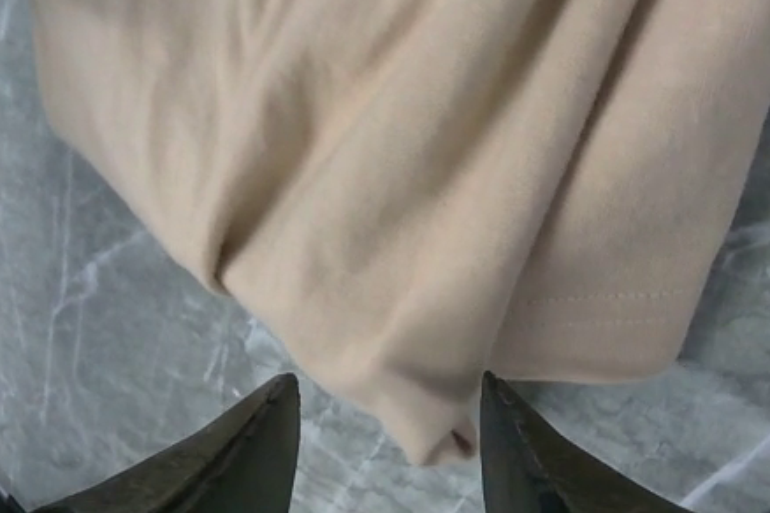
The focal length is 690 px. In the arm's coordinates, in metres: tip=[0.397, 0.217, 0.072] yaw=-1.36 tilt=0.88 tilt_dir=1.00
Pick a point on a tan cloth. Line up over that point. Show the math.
Tan cloth: at (442, 123)
Where the gripper would land: (418, 376)
Gap right in the image ~ 0.004 m
Gap up in the image ~ 0.055 m
Image right, in the arm's axes = (cos(yaw), sin(yaw)) = (cos(-1.36), sin(-1.36)) = (0.209, -0.978)
Image up, in the arm's axes = (-sin(yaw), cos(yaw)) = (0.978, 0.209)
Move = gap right * image right + gap up * image up = 0.004 * (0.209, -0.978) + 0.055 * (0.978, 0.209) = (0.055, 0.008) m
New position = tip + move = (0.397, 0.217) + (0.055, 0.008) = (0.452, 0.225) m
Distance to move = sqrt(0.055**2 + 0.008**2) = 0.056 m
Already lined up (within 0.02 m)? 0.056 >= 0.02, so no
